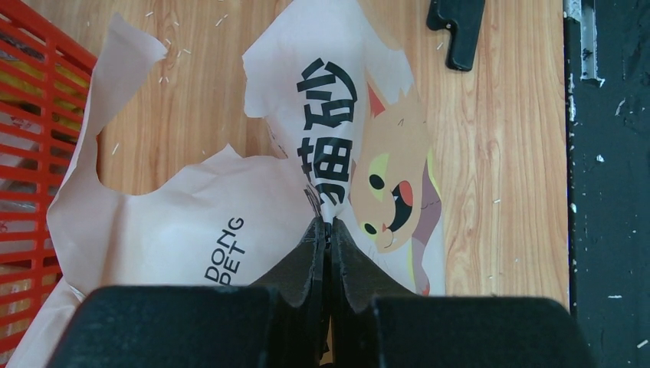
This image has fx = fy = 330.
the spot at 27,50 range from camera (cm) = 25.6
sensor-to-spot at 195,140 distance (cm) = 31.7
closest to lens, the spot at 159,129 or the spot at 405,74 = spot at 405,74
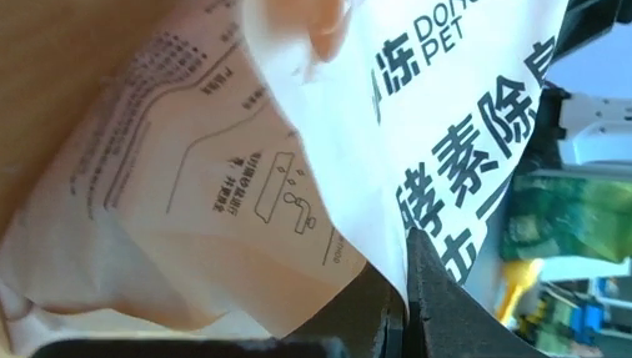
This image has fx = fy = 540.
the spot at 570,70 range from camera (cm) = 82.7
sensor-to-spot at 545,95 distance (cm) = 54.3
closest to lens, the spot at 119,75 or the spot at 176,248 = spot at 176,248
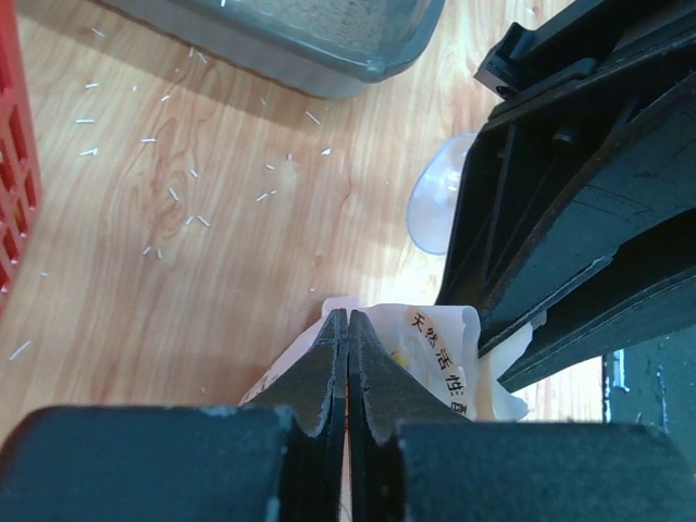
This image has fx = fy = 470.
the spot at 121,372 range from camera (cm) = 26.1
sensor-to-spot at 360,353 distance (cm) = 10.9
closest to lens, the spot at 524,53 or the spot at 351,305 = spot at 524,53
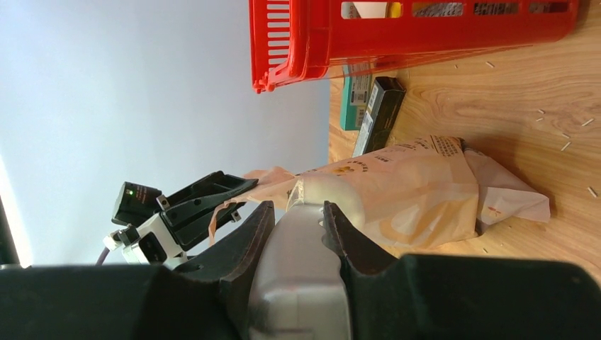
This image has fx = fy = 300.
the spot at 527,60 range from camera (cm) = 28.7
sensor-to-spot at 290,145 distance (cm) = 97.7
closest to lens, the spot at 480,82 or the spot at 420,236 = spot at 420,236
